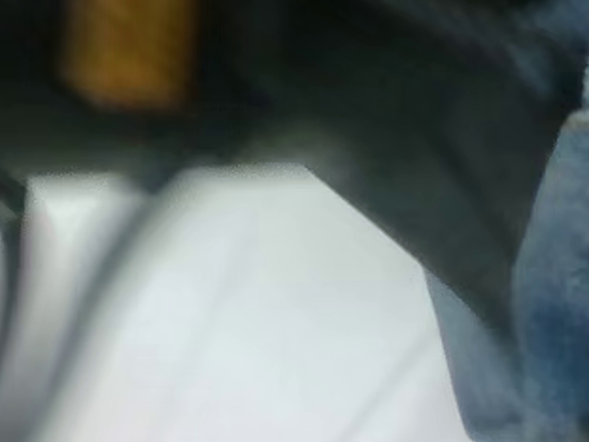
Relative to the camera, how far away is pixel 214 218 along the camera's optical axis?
1.741 feet

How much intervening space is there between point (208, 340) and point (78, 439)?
0.334ft

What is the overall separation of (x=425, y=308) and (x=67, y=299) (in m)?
0.245

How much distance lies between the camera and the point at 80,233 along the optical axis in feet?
2.005

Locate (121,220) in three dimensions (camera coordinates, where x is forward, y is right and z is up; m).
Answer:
(0.586, -0.089, 0.000)

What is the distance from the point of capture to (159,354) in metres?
0.536

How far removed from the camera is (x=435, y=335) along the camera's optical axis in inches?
16.53

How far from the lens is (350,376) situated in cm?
44.5

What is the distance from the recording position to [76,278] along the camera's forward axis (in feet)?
1.980

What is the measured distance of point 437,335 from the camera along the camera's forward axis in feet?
1.376

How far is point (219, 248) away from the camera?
523 mm

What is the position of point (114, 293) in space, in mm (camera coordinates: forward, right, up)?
(574, -90, -37)

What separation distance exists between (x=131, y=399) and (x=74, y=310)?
76 mm

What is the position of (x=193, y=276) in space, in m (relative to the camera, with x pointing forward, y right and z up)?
(0.531, -0.047, -0.026)

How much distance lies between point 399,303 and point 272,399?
7.3cm

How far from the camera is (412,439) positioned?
414 mm
